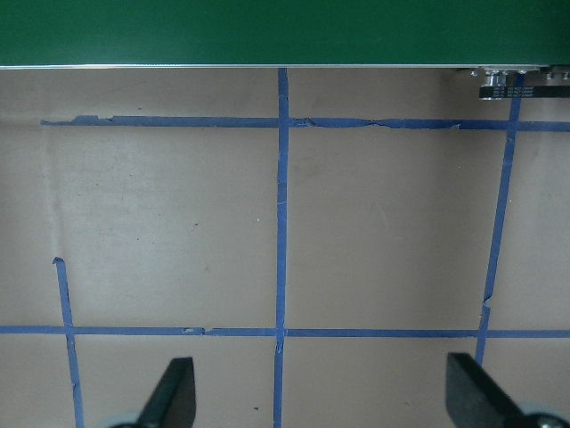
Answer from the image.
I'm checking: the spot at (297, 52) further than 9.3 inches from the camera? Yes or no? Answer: yes
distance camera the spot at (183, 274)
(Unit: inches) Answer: 18 inches
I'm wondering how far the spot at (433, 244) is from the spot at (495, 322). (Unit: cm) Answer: 13 centimeters
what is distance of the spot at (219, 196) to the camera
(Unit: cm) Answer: 45 centimeters
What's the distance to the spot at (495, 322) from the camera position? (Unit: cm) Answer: 49 centimeters
